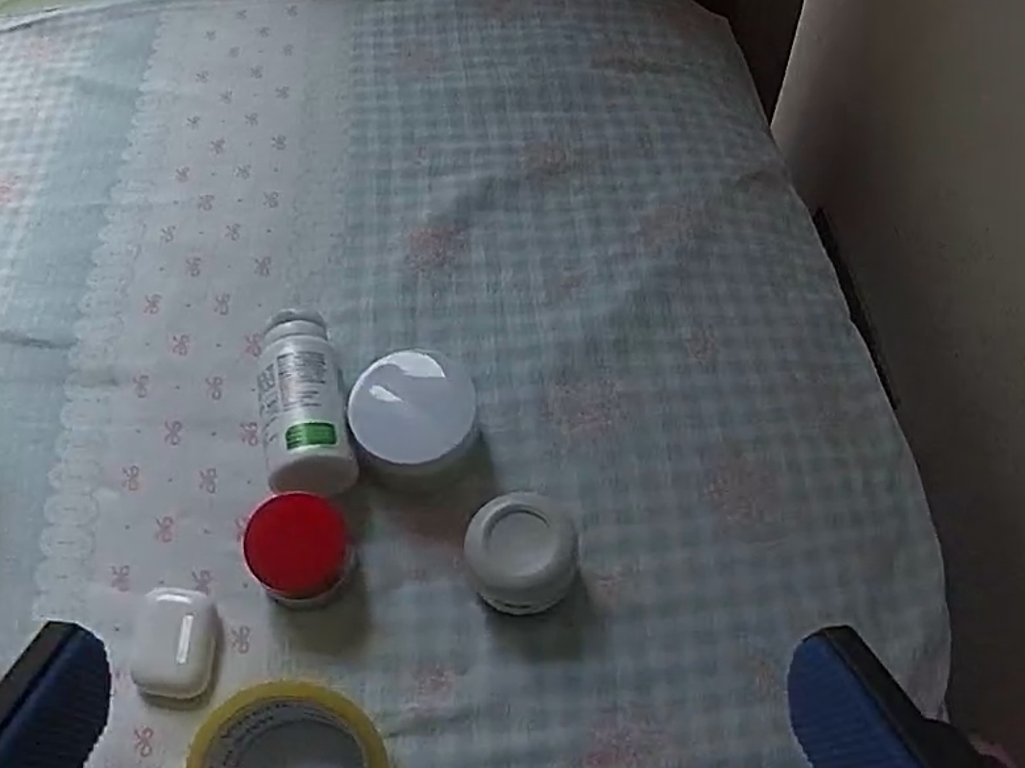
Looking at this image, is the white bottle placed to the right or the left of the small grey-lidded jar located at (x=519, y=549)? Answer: Left
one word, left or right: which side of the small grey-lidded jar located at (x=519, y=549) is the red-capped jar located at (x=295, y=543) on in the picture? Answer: Left
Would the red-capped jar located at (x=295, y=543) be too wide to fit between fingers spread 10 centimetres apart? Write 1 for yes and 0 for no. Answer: 0
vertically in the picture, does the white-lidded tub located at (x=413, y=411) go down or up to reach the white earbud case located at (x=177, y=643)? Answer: Down
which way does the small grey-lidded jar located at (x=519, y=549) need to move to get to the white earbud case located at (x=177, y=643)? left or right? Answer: Left
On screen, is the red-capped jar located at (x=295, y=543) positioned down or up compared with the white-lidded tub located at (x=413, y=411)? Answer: Down
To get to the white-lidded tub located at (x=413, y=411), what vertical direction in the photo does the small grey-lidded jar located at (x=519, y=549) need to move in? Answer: Up
